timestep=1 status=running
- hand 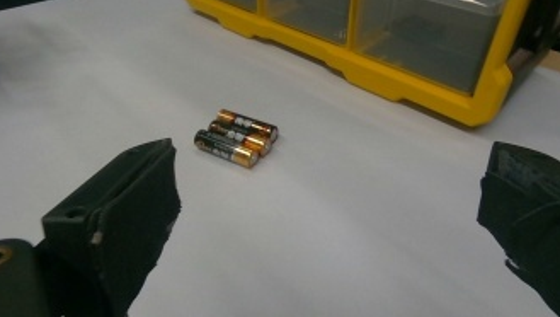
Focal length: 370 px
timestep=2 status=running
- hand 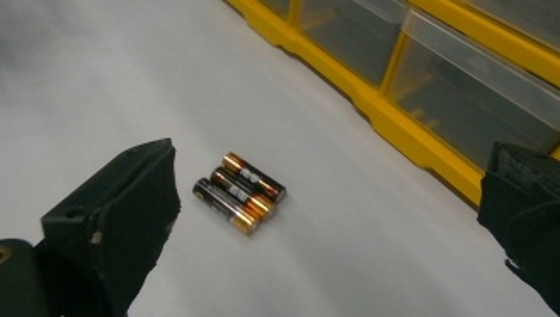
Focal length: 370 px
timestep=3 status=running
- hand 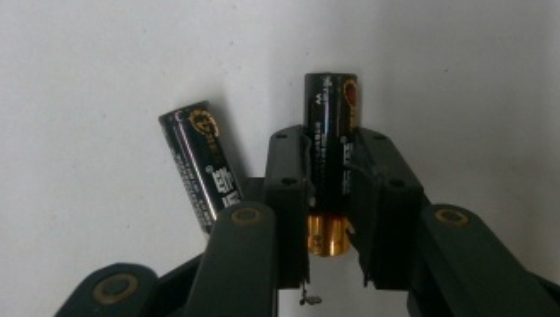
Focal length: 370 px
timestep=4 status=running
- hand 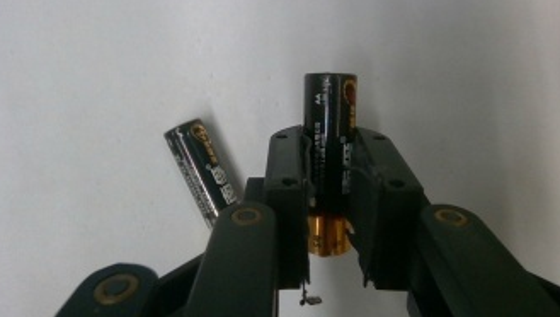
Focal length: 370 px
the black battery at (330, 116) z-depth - 9 centimetres
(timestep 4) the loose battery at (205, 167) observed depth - 13 centimetres
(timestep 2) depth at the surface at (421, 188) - 28 centimetres
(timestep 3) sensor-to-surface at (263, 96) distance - 11 centimetres
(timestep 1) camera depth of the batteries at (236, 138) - 27 centimetres
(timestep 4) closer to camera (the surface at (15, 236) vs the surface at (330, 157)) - the surface at (330, 157)
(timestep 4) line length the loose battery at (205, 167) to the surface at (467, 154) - 10 centimetres
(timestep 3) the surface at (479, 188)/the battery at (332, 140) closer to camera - the battery at (332, 140)
